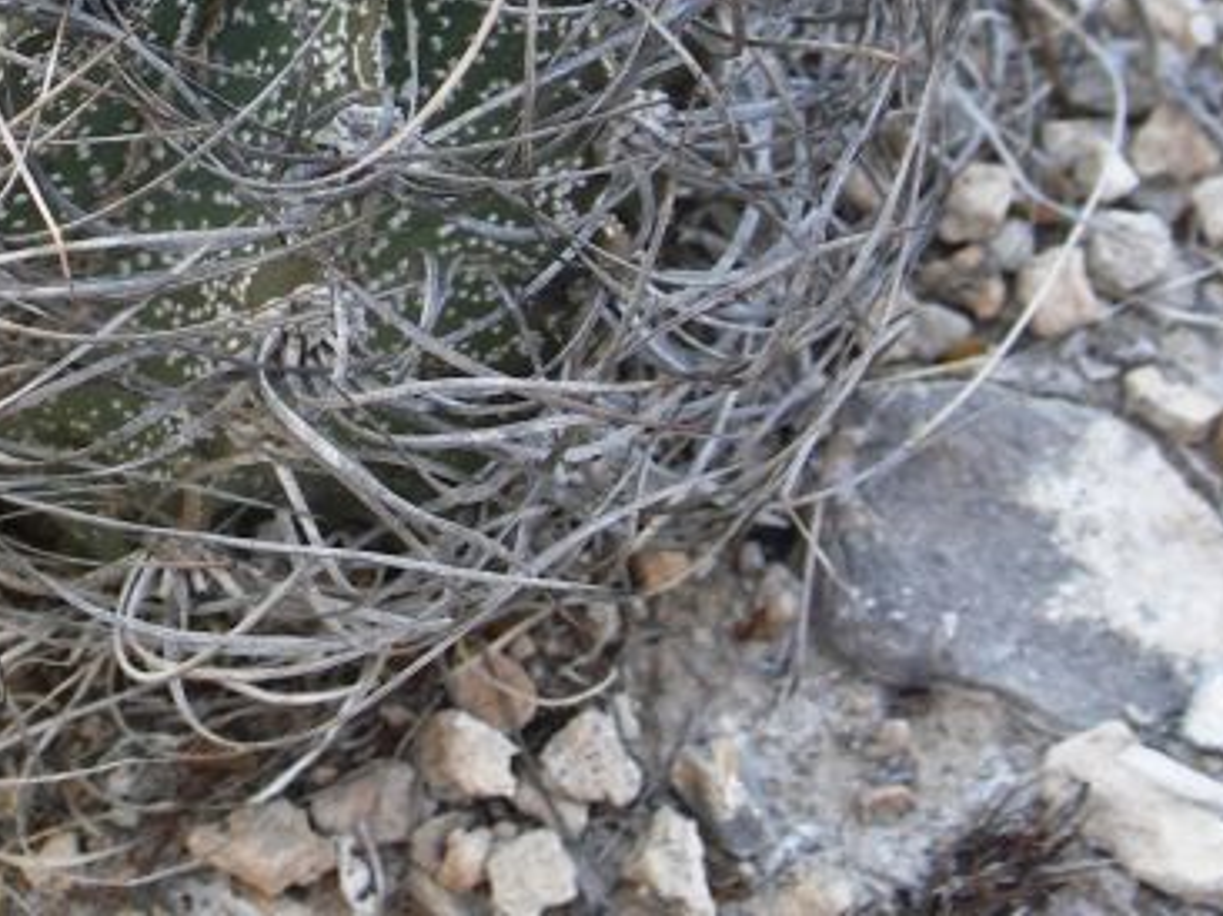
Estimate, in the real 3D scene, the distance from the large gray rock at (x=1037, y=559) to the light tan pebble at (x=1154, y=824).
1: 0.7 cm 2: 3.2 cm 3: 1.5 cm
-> 2
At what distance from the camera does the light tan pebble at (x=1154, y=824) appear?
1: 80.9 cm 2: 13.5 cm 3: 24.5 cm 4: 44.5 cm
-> 4
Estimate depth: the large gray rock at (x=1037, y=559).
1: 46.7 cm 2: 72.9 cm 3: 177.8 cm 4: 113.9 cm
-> 1
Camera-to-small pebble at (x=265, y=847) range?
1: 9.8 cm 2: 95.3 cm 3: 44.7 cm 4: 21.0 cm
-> 3
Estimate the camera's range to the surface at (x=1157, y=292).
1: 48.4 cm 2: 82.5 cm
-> 1
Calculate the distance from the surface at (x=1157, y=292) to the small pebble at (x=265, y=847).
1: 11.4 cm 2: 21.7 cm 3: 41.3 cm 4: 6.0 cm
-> 1
